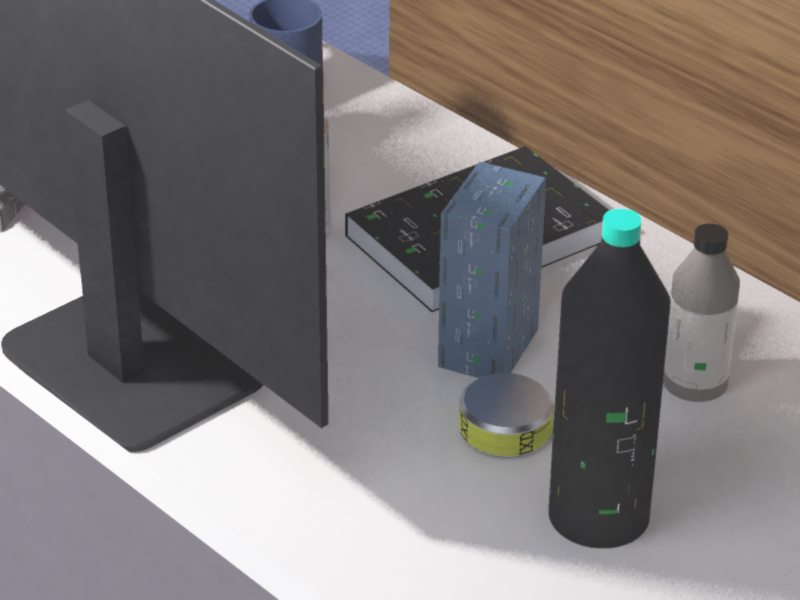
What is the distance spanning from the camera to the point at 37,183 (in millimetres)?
2129

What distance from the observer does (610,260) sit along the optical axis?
5.886 feet

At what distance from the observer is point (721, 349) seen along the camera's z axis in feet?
6.78

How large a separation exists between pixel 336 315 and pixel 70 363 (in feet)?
0.86

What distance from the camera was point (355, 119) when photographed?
248.2cm

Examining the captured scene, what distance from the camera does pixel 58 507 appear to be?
1.62 m

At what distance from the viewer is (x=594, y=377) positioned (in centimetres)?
183.3

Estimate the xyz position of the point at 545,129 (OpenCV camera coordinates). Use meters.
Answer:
(0.172, -0.201, 2.692)

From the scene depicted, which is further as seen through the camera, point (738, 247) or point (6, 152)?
point (738, 247)

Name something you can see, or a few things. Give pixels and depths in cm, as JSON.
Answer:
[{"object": "bottle", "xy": [702, 319], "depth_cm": 204.2}]

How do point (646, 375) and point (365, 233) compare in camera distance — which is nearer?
point (646, 375)

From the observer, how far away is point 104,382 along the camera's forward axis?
2100 millimetres

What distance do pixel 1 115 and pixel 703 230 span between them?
660 millimetres

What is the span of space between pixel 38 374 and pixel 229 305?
0.26 metres

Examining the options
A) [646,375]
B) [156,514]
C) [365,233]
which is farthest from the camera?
[365,233]

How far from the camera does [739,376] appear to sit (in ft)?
6.99

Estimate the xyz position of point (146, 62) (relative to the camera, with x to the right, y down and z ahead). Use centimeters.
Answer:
(-20.9, -19.6, 188.3)

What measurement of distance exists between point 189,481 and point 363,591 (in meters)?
0.21
